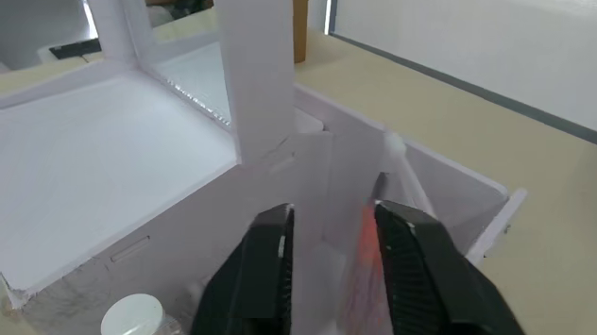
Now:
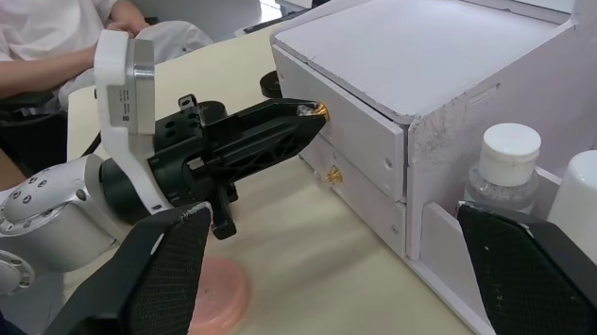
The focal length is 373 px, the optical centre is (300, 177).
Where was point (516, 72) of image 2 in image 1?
[172, 219]
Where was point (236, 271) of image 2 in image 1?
out of view
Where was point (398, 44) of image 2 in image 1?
[75, 162]
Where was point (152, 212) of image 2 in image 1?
out of view
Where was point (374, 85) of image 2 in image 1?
[7, 231]
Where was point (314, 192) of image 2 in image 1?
hidden
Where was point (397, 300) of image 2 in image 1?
out of view
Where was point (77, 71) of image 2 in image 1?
out of view
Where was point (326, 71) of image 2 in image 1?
out of view
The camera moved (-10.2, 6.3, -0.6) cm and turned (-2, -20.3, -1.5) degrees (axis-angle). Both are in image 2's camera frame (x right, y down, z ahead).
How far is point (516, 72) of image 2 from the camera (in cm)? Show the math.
In image 1: (172, 219)
Lens distortion: small
Without the rotation = (172, 219) rotated by (2, 20.3, 1.5) degrees = (308, 202)
Shift in x = 308 - 516 = -208 px
Pixels from centre = 308 - 300 = 8 px
Depth = (focal length · move right - pixels from centre · move ahead) / shift = (373 · (-10.2) - 8 · (-0.6)) / (-208) = (-3804.6 - (-4.8)) / (-208) = -3799.8 / (-208) = 18.3 cm
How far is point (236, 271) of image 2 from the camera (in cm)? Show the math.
In image 1: out of view, so can't triangulate
Estimated depth ≈ 25.8 cm
